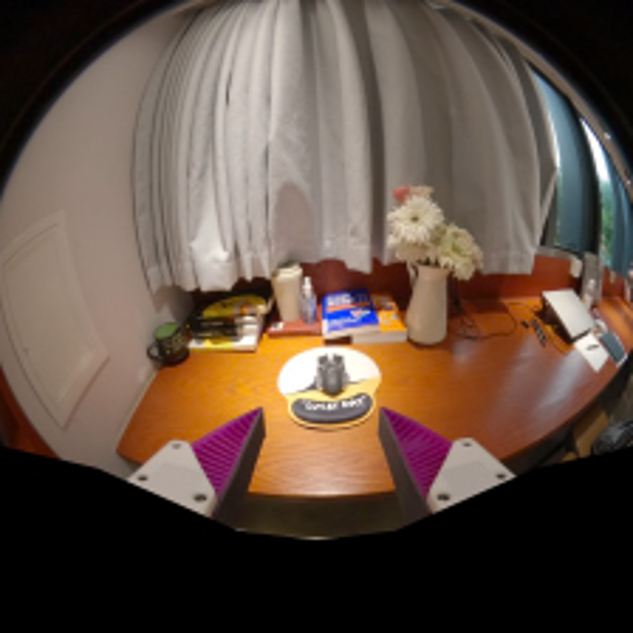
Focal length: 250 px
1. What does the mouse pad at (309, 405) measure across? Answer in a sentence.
For the mouse pad at (309, 405), the width is 219 millimetres.
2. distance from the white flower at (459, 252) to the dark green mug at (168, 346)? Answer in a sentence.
A straight line from the white flower at (459, 252) to the dark green mug at (168, 346) would be 756 millimetres long.
